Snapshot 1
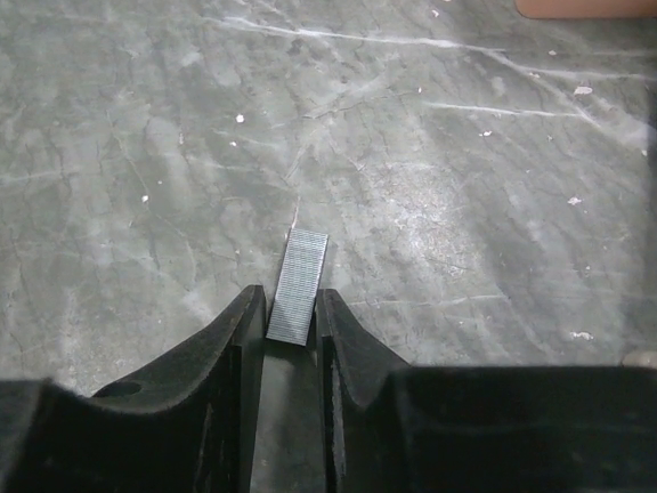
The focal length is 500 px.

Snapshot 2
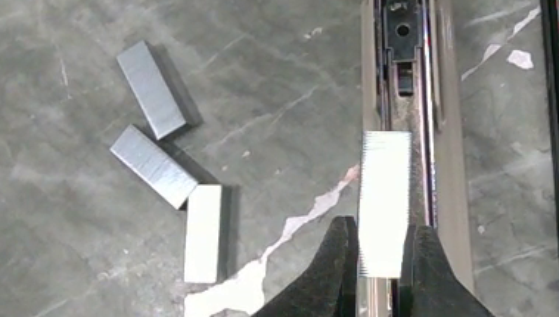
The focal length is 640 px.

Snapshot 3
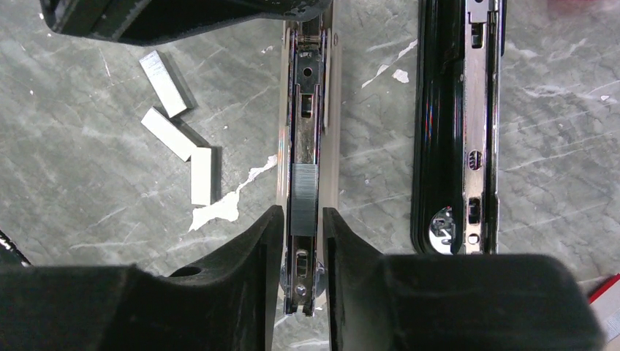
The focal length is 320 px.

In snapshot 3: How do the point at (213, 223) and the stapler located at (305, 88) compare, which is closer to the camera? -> stapler located at (305, 88)
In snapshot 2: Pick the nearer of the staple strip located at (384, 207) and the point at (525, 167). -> staple strip located at (384, 207)
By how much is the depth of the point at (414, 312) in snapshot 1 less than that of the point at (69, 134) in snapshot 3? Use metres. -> 0.035
